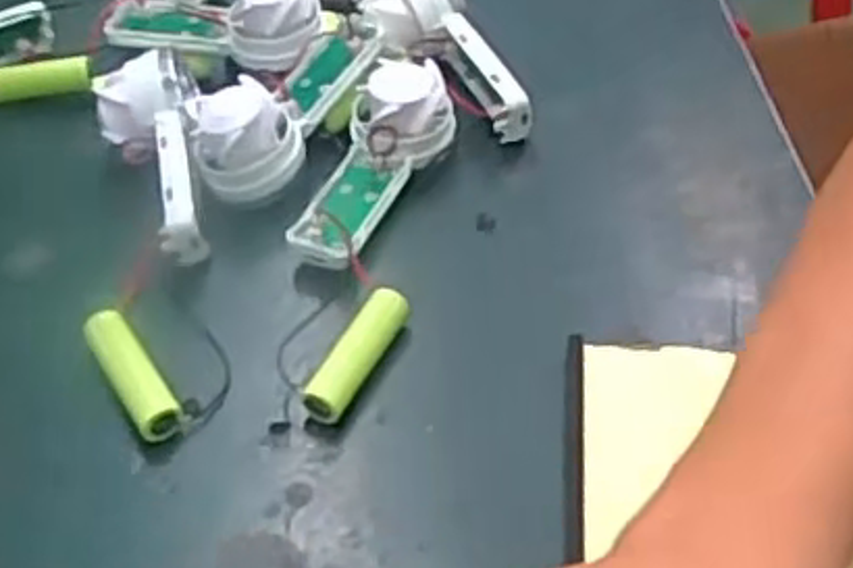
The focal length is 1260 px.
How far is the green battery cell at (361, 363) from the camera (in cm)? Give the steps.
Edge pixels: (398, 291), (312, 420)
Actual size ≈ 5.1 cm
Size in the image = √((398 − 312)² + (420 − 291)²) = 155 px
Distance from the camera = focal length × actual size / size in the image = 1260 × 5.1 / 155 = 41.5 cm
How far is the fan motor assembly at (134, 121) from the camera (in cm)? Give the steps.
Edge pixels: (110, 71), (205, 257)
Actual size ≈ 7.9 cm
Size in the image = √((205 − 110)² + (257 − 71)²) = 209 px
Distance from the camera = focal length × actual size / size in the image = 1260 × 7.9 / 209 = 47.6 cm
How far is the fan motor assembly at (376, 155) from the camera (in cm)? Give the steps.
Edge pixels: (435, 61), (327, 269)
Actual size ≈ 8.7 cm
Size in the image = √((435 − 327)² + (269 − 61)²) = 234 px
Distance from the camera = focal length × actual size / size in the image = 1260 × 8.7 / 234 = 46.8 cm
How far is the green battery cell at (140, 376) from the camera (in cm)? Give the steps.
Edge pixels: (94, 312), (172, 437)
Actual size ≈ 4.8 cm
Size in the image = √((172 − 94)² + (437 − 312)²) = 147 px
Distance from the camera = focal length × actual size / size in the image = 1260 × 4.8 / 147 = 41.1 cm
